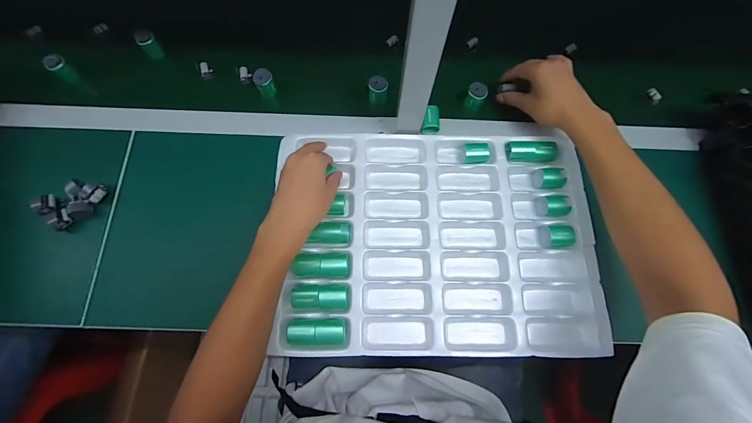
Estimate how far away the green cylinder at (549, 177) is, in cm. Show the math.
Edges: (531, 178), (566, 178)
Physical size ≈ 5.3 cm
Apparent size = 566 - 531 = 35 px
Focal length ≈ 330 px
Depth = focal length * physical size / apparent size = 330 * 5.3 / 35 = 50.0 cm
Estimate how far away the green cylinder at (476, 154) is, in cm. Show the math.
Edges: (464, 153), (490, 153)
Physical size ≈ 3.9 cm
Apparent size = 490 - 464 = 26 px
Depth = focal length * physical size / apparent size = 330 * 3.9 / 26 = 49.5 cm
